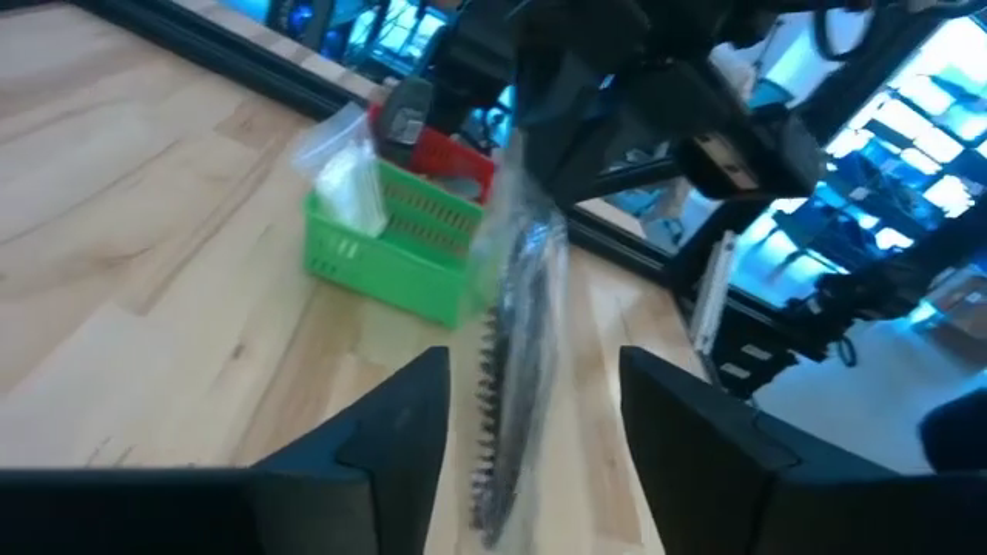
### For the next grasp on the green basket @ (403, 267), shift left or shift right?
left

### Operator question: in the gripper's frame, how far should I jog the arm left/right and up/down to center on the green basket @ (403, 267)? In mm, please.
76 mm left, 54 mm down

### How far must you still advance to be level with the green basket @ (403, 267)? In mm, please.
~235 mm

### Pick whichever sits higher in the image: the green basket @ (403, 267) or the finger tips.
the green basket @ (403, 267)

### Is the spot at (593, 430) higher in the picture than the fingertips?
no

